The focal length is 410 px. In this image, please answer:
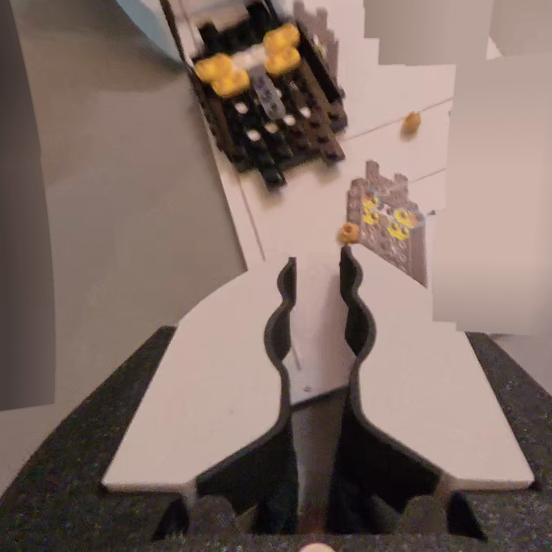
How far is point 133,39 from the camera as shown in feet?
0.72

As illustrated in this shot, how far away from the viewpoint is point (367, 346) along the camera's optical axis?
87 mm

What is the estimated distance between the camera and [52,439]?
7.4cm

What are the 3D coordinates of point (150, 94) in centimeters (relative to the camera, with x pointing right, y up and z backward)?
(-5.7, 8.5, -20.6)

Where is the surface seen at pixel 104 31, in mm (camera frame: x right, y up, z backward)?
(-85, 124, -227)

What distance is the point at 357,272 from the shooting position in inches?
4.37

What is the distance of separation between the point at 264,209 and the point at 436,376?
10.9 cm

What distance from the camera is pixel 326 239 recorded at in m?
0.16

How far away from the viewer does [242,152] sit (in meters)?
0.17

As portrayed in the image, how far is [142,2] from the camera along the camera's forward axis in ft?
0.60

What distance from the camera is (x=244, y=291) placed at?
107 mm

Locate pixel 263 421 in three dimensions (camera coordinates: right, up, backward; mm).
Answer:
(-1, -26, -72)

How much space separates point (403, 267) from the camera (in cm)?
14.7
